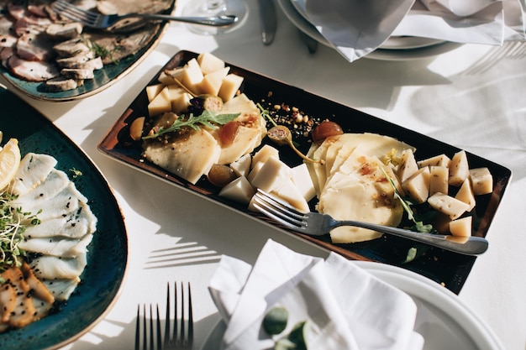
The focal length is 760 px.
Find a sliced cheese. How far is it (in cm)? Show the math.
Position in the image: (186, 154)
Edge pixels: (145, 156), (219, 154)
Span in the image = sqrt((219 - 145)**2 + (156 - 154)**2) = 74 px
Real span ~ 6.3 cm
Depth = focal length * real span / span in the image = 760 * 6.3 / 74 = 64.7 cm
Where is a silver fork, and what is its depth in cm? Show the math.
Position in the image: (330, 223)
Edge pixels: (255, 206), (486, 248)
Span in the image = sqrt((486 - 255)**2 + (248 - 206)**2) = 235 px
Real span ~ 18.5 cm
Depth = focal length * real span / span in the image = 760 * 18.5 / 235 = 59.8 cm
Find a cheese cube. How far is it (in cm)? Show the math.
Position in the image: (271, 175)
Edge pixels: (254, 186), (287, 165)
Span in the image = sqrt((287 - 254)**2 + (186 - 165)**2) = 39 px
Real span ~ 3.2 cm
Depth = focal length * real span / span in the image = 760 * 3.2 / 39 = 62.4 cm
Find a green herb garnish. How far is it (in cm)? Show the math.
Position in the image: (195, 122)
Edge pixels: (143, 137), (239, 113)
Span in the image = sqrt((239 - 143)**2 + (137 - 113)**2) = 99 px
Real span ~ 8.6 cm
Depth = focal length * real span / span in the image = 760 * 8.6 / 99 = 66.0 cm
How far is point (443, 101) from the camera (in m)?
0.697
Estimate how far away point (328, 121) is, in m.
0.666
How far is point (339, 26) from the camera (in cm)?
68.2
